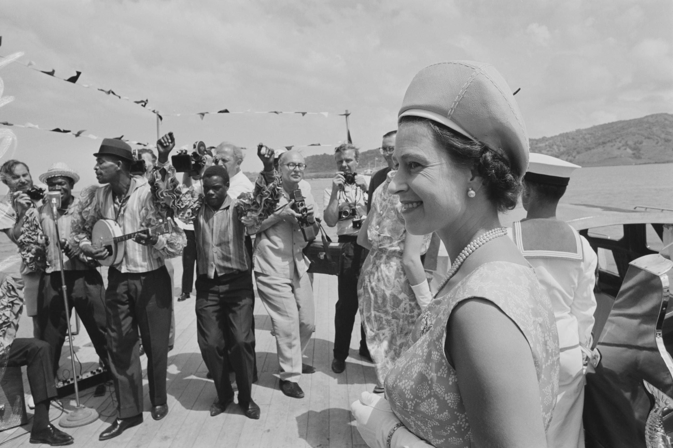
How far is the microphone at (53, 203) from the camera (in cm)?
390.2
